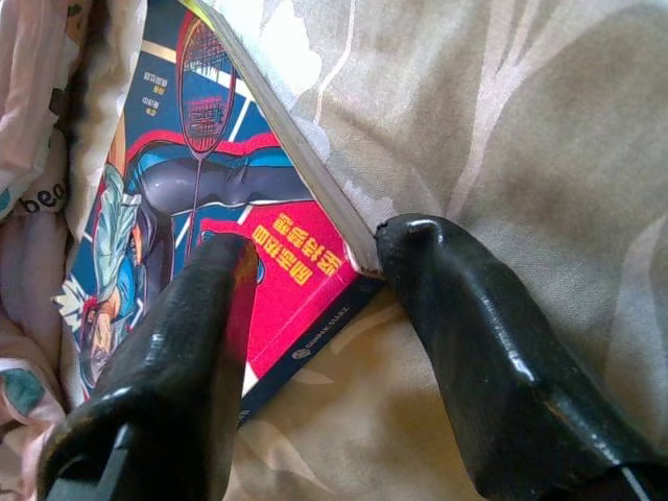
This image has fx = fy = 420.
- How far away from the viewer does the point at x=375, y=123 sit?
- roughly 0.103 meters
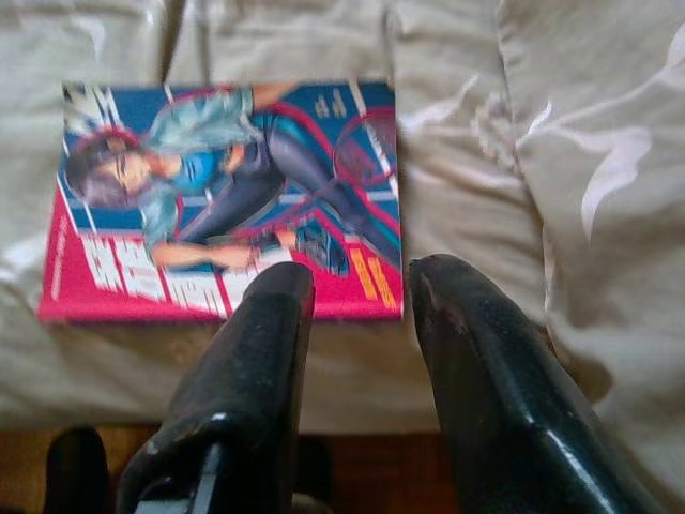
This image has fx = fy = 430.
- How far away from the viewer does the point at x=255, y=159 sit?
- roughly 0.263 meters
